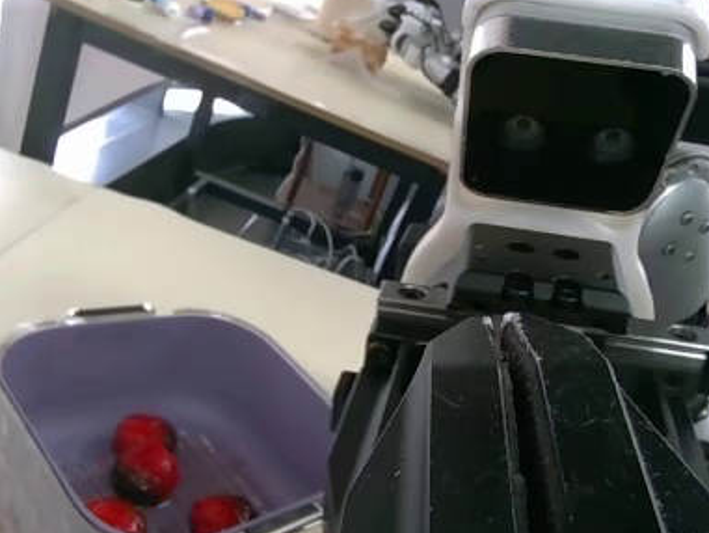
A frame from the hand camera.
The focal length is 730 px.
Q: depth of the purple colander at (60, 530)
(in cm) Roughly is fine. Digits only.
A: 28
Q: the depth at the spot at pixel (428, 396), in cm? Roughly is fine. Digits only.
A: 7
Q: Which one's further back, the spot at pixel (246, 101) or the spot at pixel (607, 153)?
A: spot at pixel (246, 101)
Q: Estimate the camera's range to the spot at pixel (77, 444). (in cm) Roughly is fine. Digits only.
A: 39
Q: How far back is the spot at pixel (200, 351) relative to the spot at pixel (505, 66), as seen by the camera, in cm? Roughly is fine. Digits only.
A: 29
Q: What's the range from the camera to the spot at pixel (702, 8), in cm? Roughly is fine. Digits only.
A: 13
